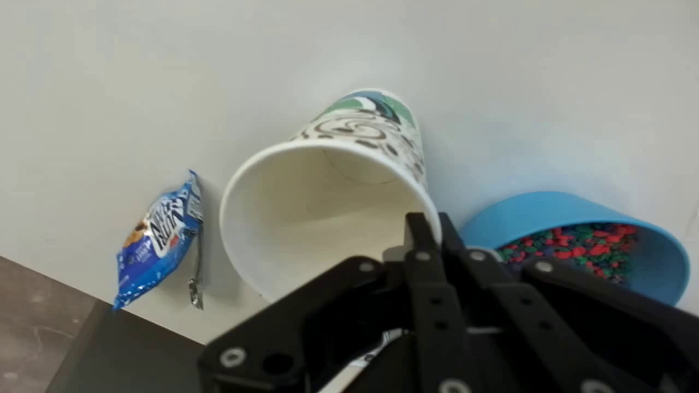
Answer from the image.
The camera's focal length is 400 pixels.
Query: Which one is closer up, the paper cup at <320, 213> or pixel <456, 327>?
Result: pixel <456, 327>
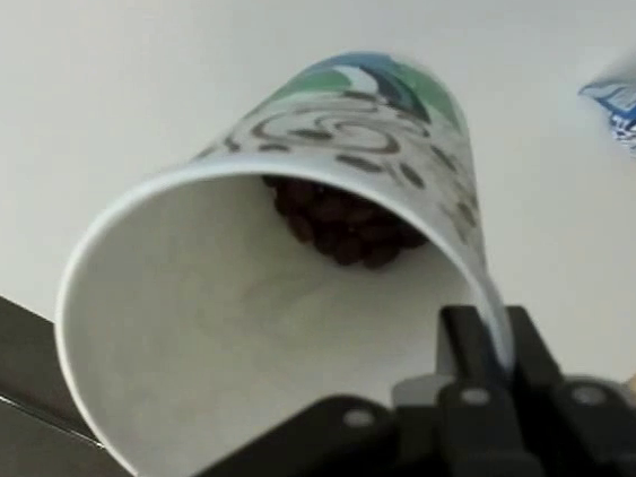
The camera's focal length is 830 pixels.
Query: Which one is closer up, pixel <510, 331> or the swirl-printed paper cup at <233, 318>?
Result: pixel <510, 331>
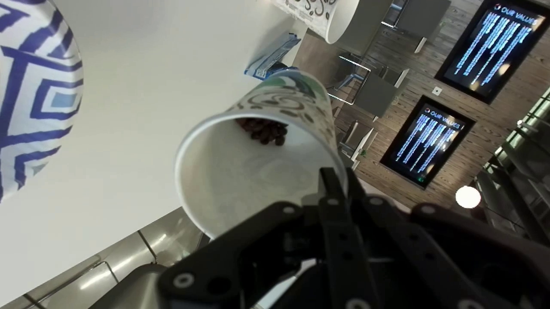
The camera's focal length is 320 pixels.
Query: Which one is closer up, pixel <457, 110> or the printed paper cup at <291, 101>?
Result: printed paper cup at <291, 101>
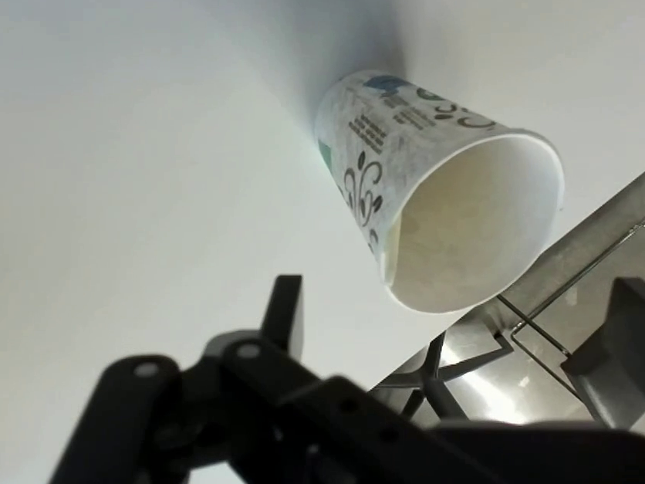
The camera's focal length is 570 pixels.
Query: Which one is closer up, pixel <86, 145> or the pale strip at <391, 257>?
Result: pale strip at <391, 257>
